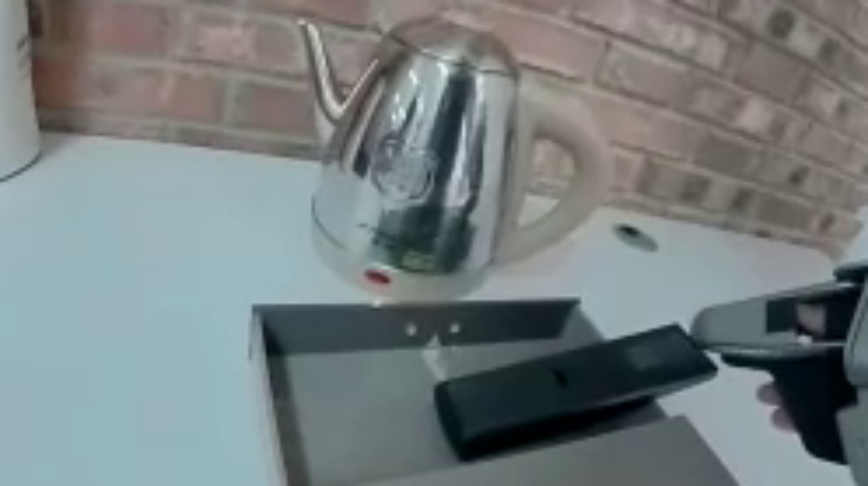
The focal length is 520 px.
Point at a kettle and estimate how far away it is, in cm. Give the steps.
Location: (425, 152)
Endpoints: (323, 162), (607, 154)
Size in pixels = sqrt((607 - 323)**2 + (162 - 154)**2) = 284 px
Actual size ~ 19.9 cm
Distance from the camera = focal length * actual size / size in pixels = 520 * 19.9 / 284 = 36.4 cm
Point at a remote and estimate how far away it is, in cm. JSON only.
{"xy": [540, 400], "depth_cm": 28.9}
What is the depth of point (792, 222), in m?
0.77
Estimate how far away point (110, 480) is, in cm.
21.7
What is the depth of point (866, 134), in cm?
68.2
